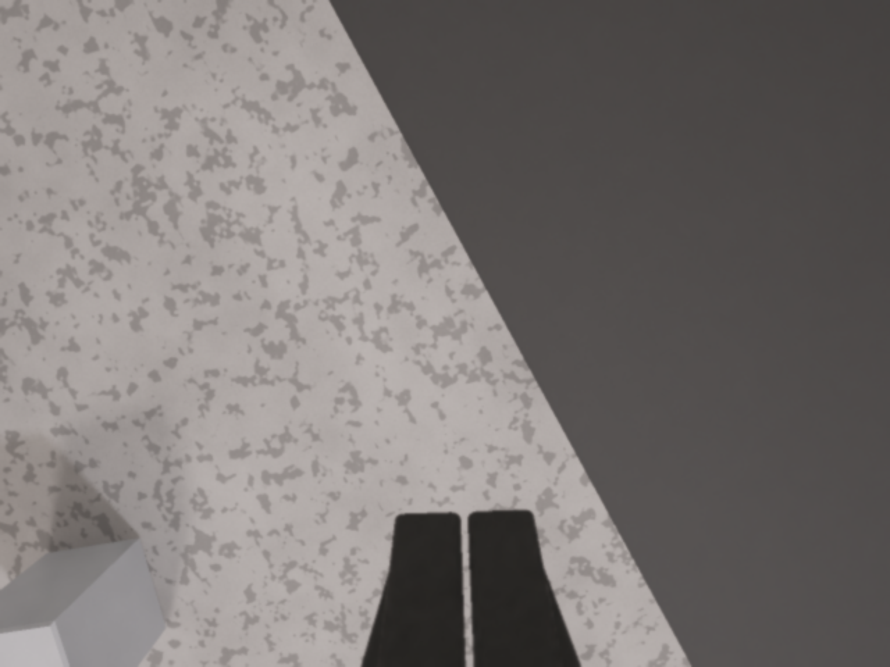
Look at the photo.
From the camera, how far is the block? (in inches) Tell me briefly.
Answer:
Measured from the camera, the block is 8.8 inches away.
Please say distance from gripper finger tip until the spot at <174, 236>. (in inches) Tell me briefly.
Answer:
The gap from the gripper tips to the spot at <174, 236> is around 7.8 inches.
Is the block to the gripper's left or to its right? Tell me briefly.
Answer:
With the gripper as reference, the block sits to the left.
